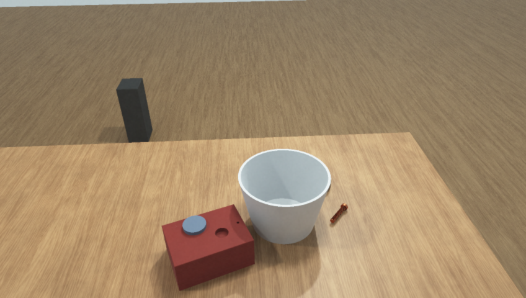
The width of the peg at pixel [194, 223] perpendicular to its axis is 1.4 inches.
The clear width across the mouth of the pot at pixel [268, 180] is 5.4 inches.
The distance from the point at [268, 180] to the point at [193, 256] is 8.1 inches.
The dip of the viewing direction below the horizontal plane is 34°.
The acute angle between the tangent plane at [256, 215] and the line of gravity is 12°.
